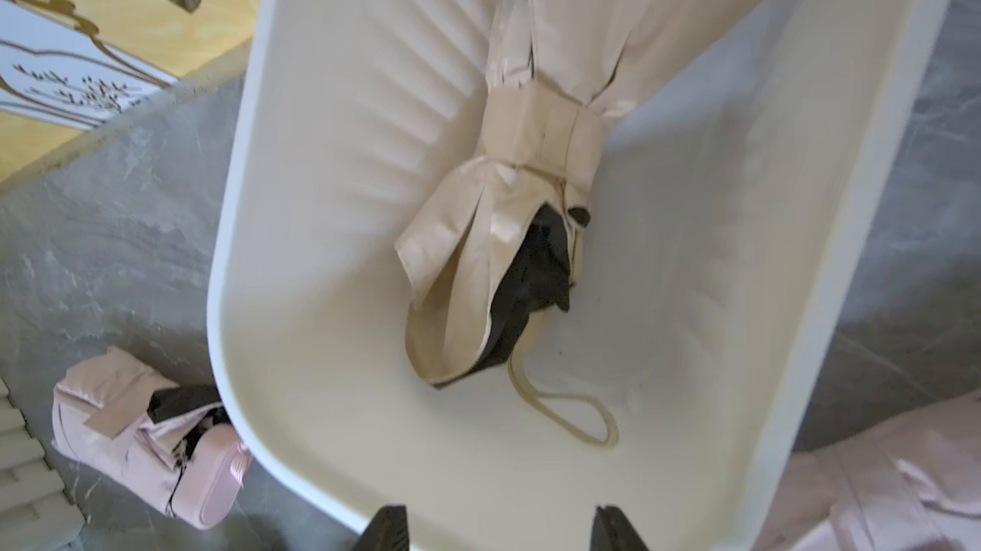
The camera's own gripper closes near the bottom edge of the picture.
Report the horizontal and vertical correction that brings the gripper in line with the storage box near (222, 321). 9.0 centimetres to the left, then 1.3 centimetres up
If the hand keeps moving straight where it points, how far until the fingertips are level with the storage box near (222, 321)? 6.0 centimetres
